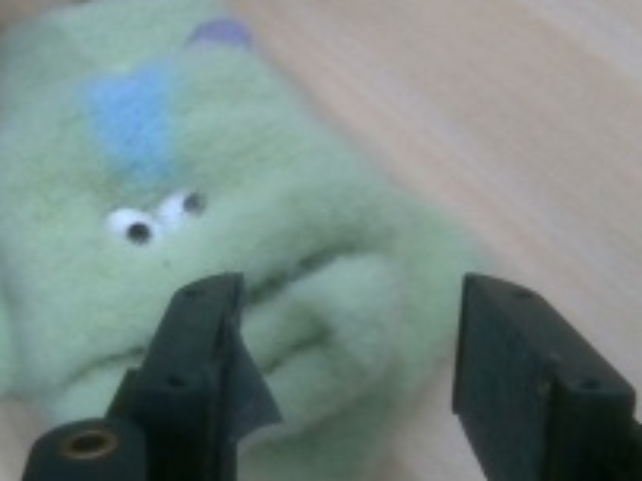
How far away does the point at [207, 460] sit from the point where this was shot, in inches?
Seen from the camera, the point at [207, 460] lies at a depth of 3 inches.

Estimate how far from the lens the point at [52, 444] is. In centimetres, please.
The point at [52, 444] appears at a camera distance of 6 centimetres.

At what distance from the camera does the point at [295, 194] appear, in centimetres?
The camera is separated from the point at [295, 194] by 13 centimetres.

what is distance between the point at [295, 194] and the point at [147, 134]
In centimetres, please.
The Euclidean distance from the point at [295, 194] to the point at [147, 134] measures 3 centimetres.

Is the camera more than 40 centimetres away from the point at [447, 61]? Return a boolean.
False

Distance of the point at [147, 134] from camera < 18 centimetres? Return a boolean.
True

